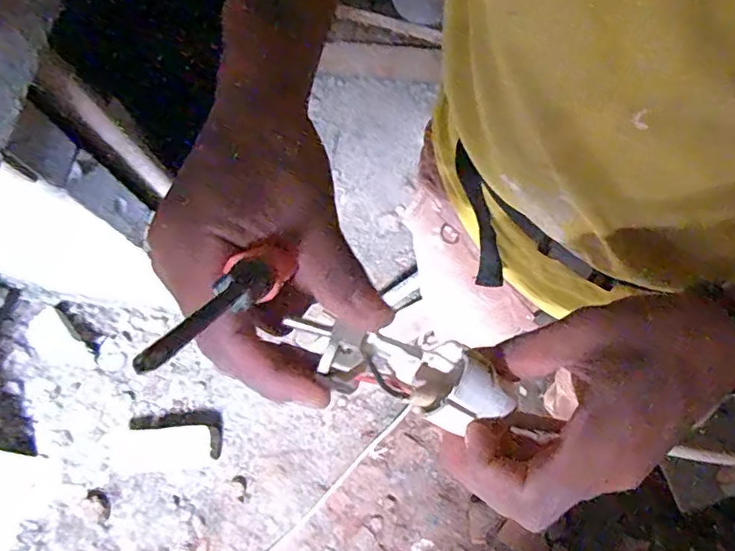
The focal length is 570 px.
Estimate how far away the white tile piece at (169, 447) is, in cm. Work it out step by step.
Edge pixels: (113, 453), (210, 446)
Physical size: about 20.4 cm
Size in pixels = sqrt((210 - 113)^2 + (453 - 446)^2) = 97 px
Depth = focal length * physical size / size in pixels = 570 * 20.4 / 97 = 119.9 cm
